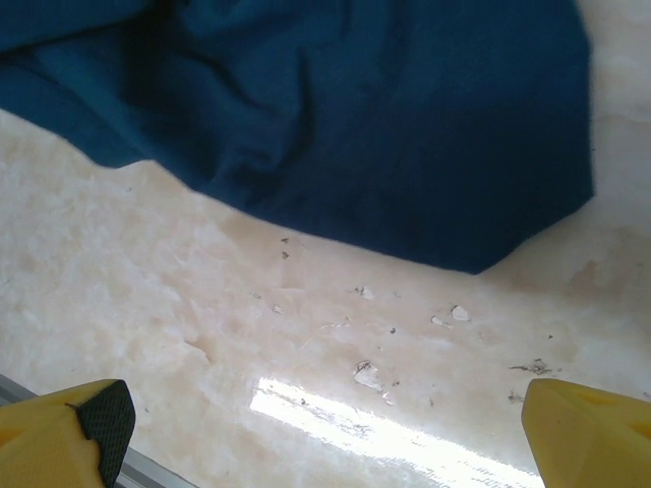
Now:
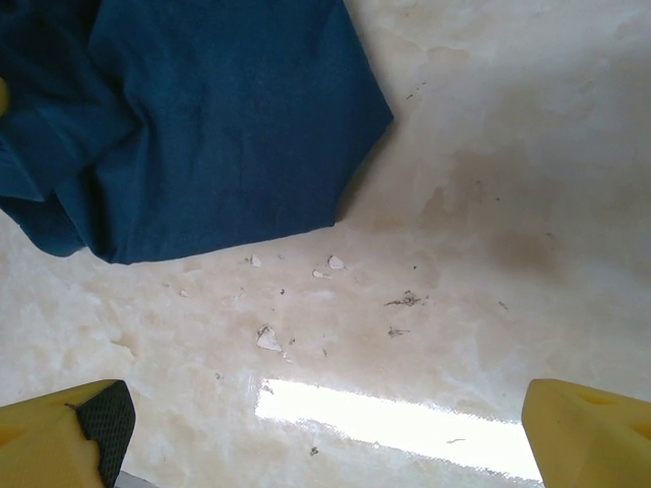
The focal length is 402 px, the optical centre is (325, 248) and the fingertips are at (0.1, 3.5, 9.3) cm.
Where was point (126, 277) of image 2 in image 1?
[213, 278]
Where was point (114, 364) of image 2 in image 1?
[184, 364]
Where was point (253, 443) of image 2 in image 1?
[332, 478]
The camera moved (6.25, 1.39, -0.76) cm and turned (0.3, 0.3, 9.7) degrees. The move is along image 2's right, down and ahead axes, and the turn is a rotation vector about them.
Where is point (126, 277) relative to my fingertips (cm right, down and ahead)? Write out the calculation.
Match in image 1: (213, 278)
Lens distortion: small
Corrected for the turn = (213, 278) rotated by (-0.3, -0.3, -9.7) degrees = (218, 299)
Disparity in x = 218 − 126 = 92 px
Pixels from centre = 218 − 325 = -107 px
Depth = (focal length × move right − pixels from centre × move ahead) ÷ disparity = (402 × 6.25 − (-107) × (-0.76)) ÷ 92 = (2512.5 − 81.32) ÷ 92 = 2431.18 ÷ 92 = 26.4 cm
Right of the camera = (x − centre x) × depth ÷ focal length = (126 − 325) × 26.4 ÷ 402 = -13.1 cm
Down from the camera = (y − centre y) × depth ÷ focal length = (277 − 248) × 26.4 ÷ 402 = 1.9 cm
From the fingertips = (right, down, depth) − fingertips = (-13.1, 1.9, 26.4) − (0.1, 3.5, 9.3) = (-13.2, -1.6, 17.1) cm
Between the fingers? no
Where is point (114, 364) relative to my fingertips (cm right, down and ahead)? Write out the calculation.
Match in image 1: (184, 364)
Lens distortion: small
Corrected for the turn = (184, 364) rotated by (-0.3, -0.3, -9.7) degrees = (203, 389)
Disparity in x = 203 − 114 = 89 px
Pixels from centre = 203 − 325 = -122 px
Depth = (focal length × move right − pixels from centre × move ahead) ÷ disparity = (402 × 6.25 − (-122) × (-0.76)) ÷ 89 = (2512.5 − 92.72) ÷ 89 = 2419.78 ÷ 89 = 27.2 cm
Right of the camera ≈ -14.5 cm
Down from the camera ≈ 8.0 cm
From the fingertips = (right, down, depth) − fingertips = (-14.5, 8.0, 27.2) − (0.1, 3.5, 9.3) = (-14.6, 4.5, 17.9) cm
Between the fingers? no
